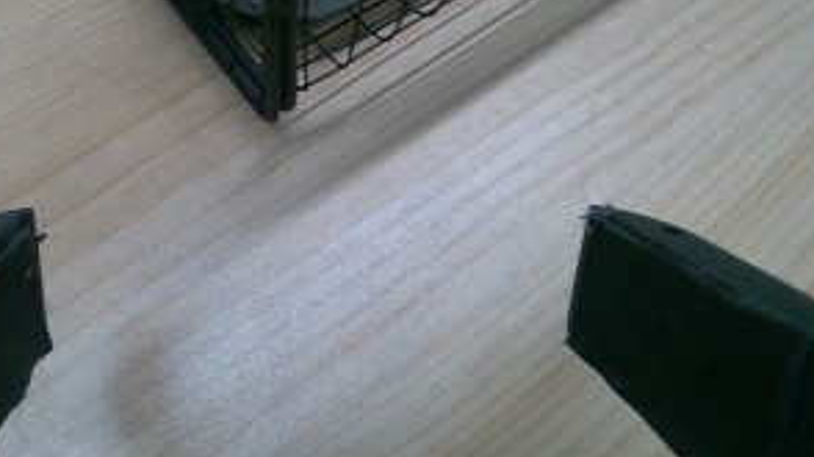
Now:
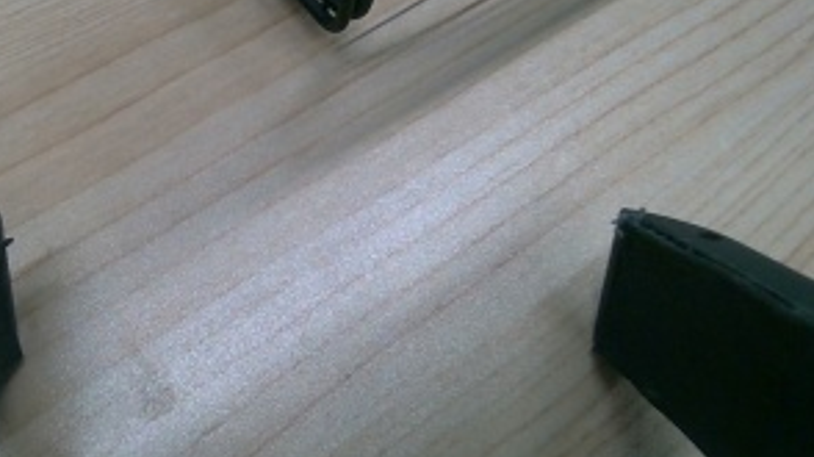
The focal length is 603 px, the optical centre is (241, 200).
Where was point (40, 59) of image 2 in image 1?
[40, 148]
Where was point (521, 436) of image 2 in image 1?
[407, 448]
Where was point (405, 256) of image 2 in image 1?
[324, 306]
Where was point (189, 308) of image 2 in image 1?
[156, 352]
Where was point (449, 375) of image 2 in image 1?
[354, 401]
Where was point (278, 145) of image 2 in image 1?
[227, 216]
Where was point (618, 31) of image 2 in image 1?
[516, 104]
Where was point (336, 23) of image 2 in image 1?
[269, 117]
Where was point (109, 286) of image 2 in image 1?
[95, 335]
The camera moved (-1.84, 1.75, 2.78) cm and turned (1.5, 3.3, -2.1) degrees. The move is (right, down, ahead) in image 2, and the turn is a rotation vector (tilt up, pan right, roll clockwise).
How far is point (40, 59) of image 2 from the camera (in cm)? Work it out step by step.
Same point in image 1: (40, 148)
Lens distortion: small
Without the rotation = (40, 148) rotated by (-1.5, -3.3, 2.1) degrees = (3, 155)
Shift in y = 155 - 59 = 96 px
Pixels from centre = 155 - 200 = -45 px
Depth = (focal length * move down - pixels from centre * move ahead) / shift = (603 * 1.75 - (-45) * 2.78) / 96 = (1055.25 - (-125.1)) / 96 = 1180.35 / 96 = 12.3 cm
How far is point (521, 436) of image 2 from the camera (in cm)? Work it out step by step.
Same point in image 1: (407, 448)
Lens distortion: small
Without the rotation = (407, 448) rotated by (-1.5, -3.3, 2.1) degrees = (362, 468)
Shift in x = 362 - 521 = -159 px
Pixels from centre = 362 - 241 = 121 px
Depth = (focal length * move right - pixels from centre * move ahead) / shift = (603 * (-1.84) - 121 * 2.78) / (-159) = (-1109.52 - 336.38) / (-159) = -1445.9 / (-159) = 9.1 cm
